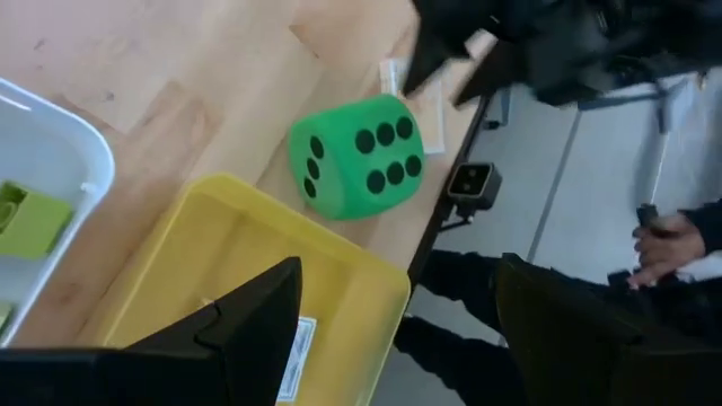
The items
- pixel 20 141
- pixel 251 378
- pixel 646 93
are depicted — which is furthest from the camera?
pixel 646 93

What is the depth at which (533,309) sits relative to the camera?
0.083 metres

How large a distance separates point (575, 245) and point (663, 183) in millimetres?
1577

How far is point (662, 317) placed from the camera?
19.28 inches

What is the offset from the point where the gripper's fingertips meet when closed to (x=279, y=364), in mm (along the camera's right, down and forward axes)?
(-30, 18, -24)

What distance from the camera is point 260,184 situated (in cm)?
28.5

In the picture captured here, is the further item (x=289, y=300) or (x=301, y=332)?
(x=301, y=332)

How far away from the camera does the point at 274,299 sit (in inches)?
3.19

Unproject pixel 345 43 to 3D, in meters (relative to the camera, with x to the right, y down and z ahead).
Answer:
(-0.016, -0.146, 0.327)

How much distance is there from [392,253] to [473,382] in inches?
24.19

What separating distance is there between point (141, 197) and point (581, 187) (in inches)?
110.58

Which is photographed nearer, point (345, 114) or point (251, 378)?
point (251, 378)

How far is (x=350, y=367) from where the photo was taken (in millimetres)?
305

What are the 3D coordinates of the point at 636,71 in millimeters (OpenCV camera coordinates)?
(172, -85, 228)

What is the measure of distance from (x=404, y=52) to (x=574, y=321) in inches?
13.76

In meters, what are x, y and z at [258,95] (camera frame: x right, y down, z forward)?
(-0.081, -0.086, 0.281)

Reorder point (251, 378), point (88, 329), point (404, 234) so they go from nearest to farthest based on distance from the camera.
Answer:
point (251, 378)
point (88, 329)
point (404, 234)

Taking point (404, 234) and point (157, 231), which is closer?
point (157, 231)

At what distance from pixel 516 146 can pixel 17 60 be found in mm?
2111

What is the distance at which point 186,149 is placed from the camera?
25.2cm

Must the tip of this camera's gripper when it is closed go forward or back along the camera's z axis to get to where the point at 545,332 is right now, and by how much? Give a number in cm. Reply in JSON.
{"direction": "back", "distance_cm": 3.1}

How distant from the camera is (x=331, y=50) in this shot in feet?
1.043

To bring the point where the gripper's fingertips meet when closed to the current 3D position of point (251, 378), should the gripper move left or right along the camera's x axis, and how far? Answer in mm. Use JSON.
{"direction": "left", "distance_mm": 32}

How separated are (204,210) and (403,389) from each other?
1520 millimetres

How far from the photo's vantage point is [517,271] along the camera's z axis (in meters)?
0.092

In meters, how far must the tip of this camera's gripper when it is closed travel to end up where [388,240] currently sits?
0.260

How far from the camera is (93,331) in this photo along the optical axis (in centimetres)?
22.4
